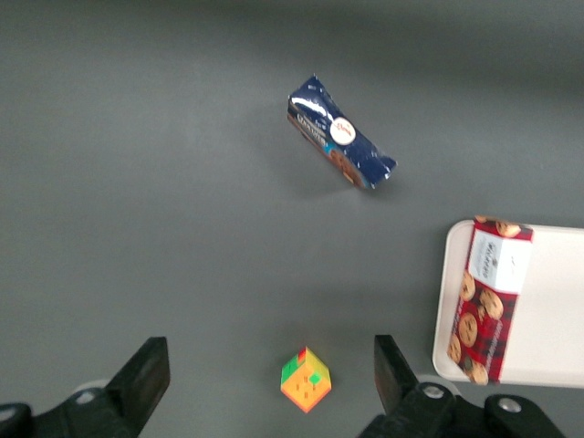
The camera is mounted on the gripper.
The estimated depth of the tray seen at column 553, row 319 from the camera is 558 millimetres.
In camera coordinates, the spot at column 565, row 147 has a depth of 529 millimetres.
The distance between the camera and the spot at column 380, row 360 comes out to 135 millimetres.
The distance from the camera to the spot at column 535, row 321 is 558 millimetres.
